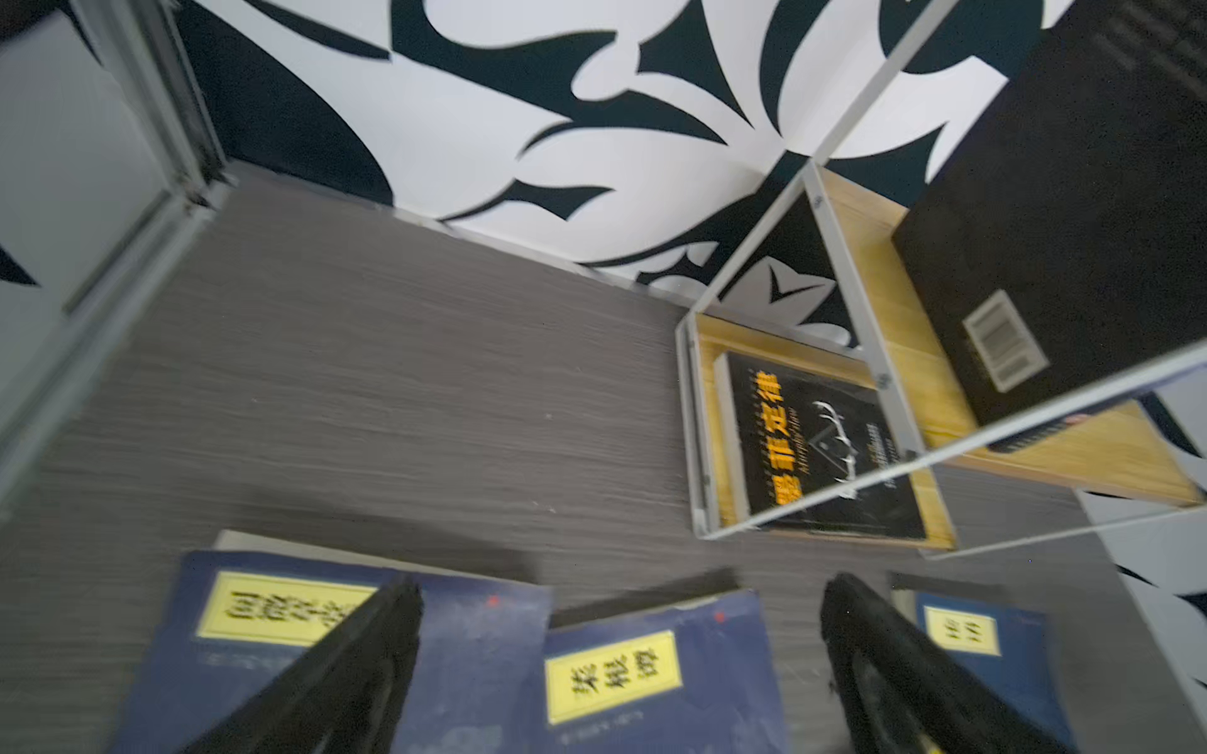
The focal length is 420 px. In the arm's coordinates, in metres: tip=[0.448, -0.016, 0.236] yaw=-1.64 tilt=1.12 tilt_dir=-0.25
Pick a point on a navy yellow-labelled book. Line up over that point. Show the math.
Navy yellow-labelled book: at (660, 679)
Where the gripper would land: (488, 655)
Error right in the image ~ 0.117 m
Error up in the image ~ -0.011 m
Image right, in the arm's axes = (cos(yaw), sin(yaw)) = (cos(-1.64), sin(-1.64)) = (-0.069, -0.998)
Image up, in the arm's axes = (-sin(yaw), cos(yaw)) = (0.998, -0.069)
Move = error right * image right + error up * image up = 0.117 * (-0.069, -0.998) + (-0.011) * (0.998, -0.069) = (-0.019, -0.116) m
Target = tip + move = (0.448, -0.016) + (-0.019, -0.116) = (0.429, -0.132) m
Length of the move = sqrt((-0.019)**2 + (-0.116)**2) = 0.118 m
Lined up before the move (within 0.02 m)? 0.118 >= 0.02, so no
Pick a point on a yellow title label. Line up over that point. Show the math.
Yellow title label: at (597, 679)
Where the gripper would land: (488, 655)
Error right in the image ~ 0.072 m
Error up in the image ~ -0.011 m
Image right, in the arm's axes = (cos(yaw), sin(yaw)) = (cos(-1.64), sin(-1.64)) = (-0.069, -0.998)
Image up, in the arm's axes = (-sin(yaw), cos(yaw)) = (0.998, -0.069)
Move = error right * image right + error up * image up = 0.072 * (-0.069, -0.998) + (-0.011) * (0.998, -0.069) = (-0.016, -0.071) m
Target = tip + move = (0.448, -0.016) + (-0.016, -0.071) = (0.432, -0.087) m
Length of the move = sqrt((-0.016)**2 + (-0.071)**2) = 0.073 m
Lined up before the move (within 0.02 m)? 0.073 >= 0.02, so no
